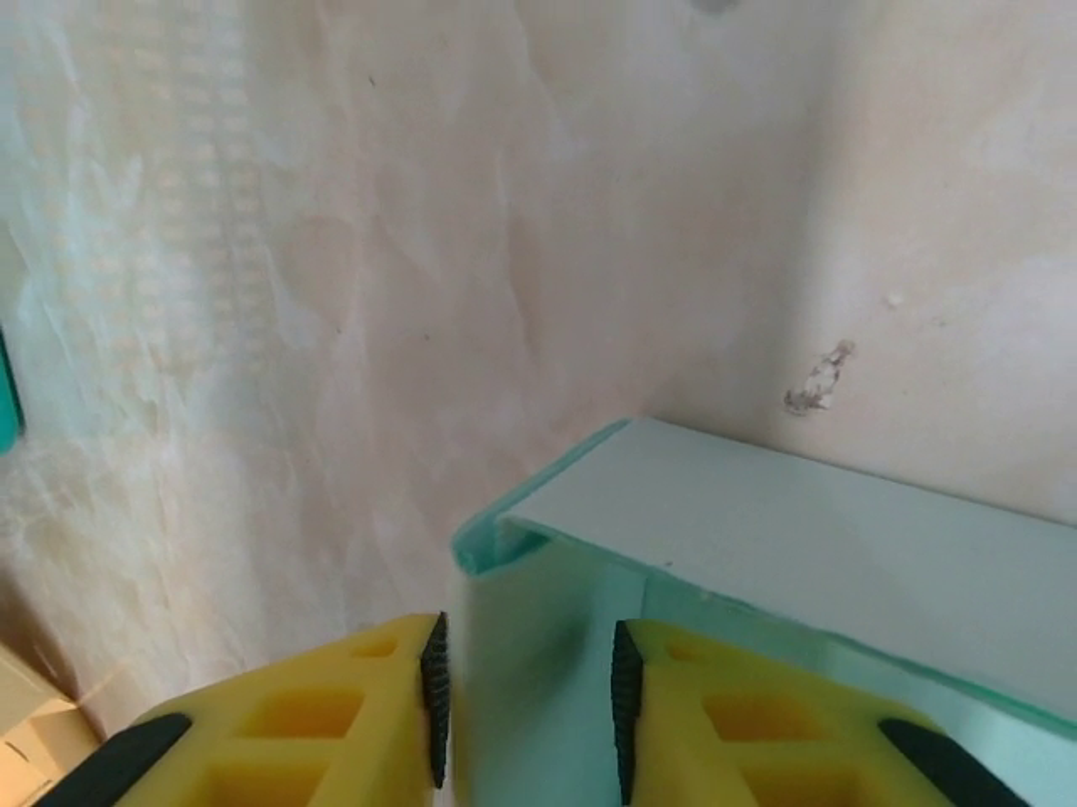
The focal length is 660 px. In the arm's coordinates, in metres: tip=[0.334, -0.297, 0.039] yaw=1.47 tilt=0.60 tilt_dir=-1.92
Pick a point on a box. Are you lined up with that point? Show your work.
Box: pixel (51, 738)
Where the gripper would land if it went straight down: (532, 650)
Error right in the image: about -0.288 m
Error up in the image: about -0.189 m
Image right, in the arm's axes = (cos(yaw), sin(yaw)) = (cos(1.47), sin(1.47)) = (0.101, 0.995)
Image up, in the arm's axes = (-sin(yaw), cos(yaw)) = (-0.995, 0.101)
Move = error right * image right + error up * image up = -0.288 * (0.101, 0.995) + (-0.189) * (-0.995, 0.101) = (0.159, -0.306) m
New position = tip + move = (0.334, -0.297) + (0.159, -0.306) = (0.493, -0.603) m
Length of the move = sqrt(0.159^2 + (-0.306)^2) = 0.345 m
Lined up (within 0.02 m)? 0.345 >= 0.02, so no
